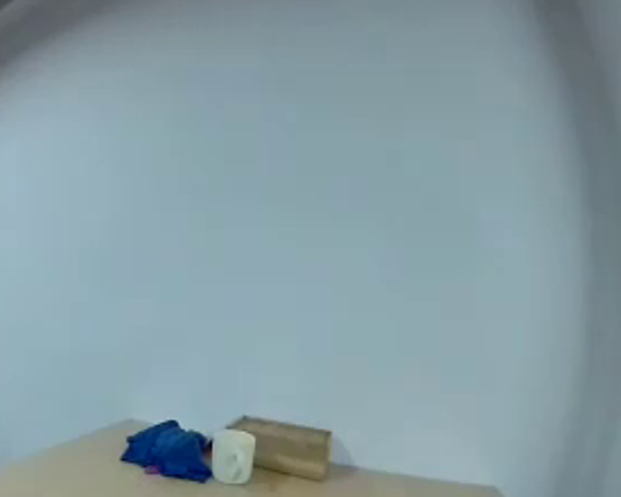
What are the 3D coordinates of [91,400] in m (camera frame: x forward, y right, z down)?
(0.842, -0.677, 0.461)

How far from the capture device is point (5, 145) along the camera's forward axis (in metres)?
1.13

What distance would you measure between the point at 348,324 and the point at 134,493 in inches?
22.49

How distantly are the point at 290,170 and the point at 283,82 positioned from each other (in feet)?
0.84

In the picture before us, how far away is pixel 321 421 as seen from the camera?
733 millimetres

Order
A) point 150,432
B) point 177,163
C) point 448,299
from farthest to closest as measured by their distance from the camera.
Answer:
point 177,163
point 448,299
point 150,432

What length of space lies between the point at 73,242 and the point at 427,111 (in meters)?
1.08

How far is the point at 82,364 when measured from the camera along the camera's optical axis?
2.869 feet

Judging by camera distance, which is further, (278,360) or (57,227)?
(57,227)

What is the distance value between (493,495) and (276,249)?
774mm

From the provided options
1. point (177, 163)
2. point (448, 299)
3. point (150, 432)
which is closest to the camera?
point (150, 432)

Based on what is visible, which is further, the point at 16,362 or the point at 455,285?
the point at 16,362

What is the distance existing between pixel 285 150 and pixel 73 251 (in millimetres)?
739

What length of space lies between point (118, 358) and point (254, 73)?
90.6 centimetres

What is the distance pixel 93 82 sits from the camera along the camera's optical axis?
107.3 centimetres

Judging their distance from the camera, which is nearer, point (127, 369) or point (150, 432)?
point (150, 432)

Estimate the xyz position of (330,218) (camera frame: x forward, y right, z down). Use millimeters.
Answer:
(834, 47, -70)

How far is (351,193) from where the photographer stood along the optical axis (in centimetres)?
83.9

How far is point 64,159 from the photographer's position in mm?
1031

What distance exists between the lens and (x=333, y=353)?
76.7 cm

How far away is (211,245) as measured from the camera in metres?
0.87

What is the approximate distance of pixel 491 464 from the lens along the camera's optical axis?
2.186ft

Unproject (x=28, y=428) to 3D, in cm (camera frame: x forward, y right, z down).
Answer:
(86.9, -105.8, 64.7)
